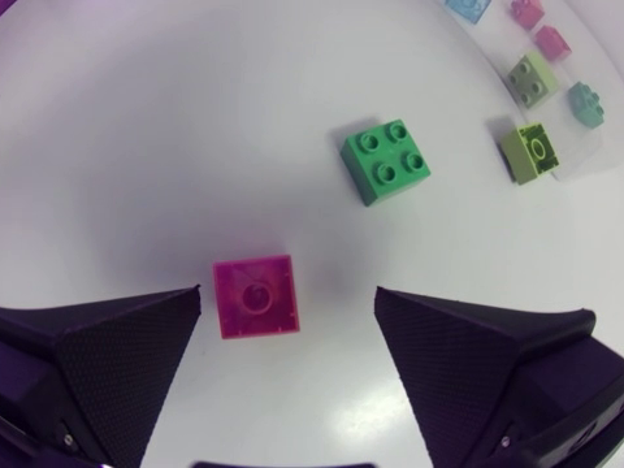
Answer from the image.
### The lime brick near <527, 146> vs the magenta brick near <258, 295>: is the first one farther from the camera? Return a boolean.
True

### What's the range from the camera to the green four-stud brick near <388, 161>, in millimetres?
Roughly 129 millimetres from the viewpoint.

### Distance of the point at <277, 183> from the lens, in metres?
The depth is 0.143 metres.

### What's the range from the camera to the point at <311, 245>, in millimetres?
140 millimetres.

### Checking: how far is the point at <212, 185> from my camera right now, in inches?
It's about 5.5 inches away.

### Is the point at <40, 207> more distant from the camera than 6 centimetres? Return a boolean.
True

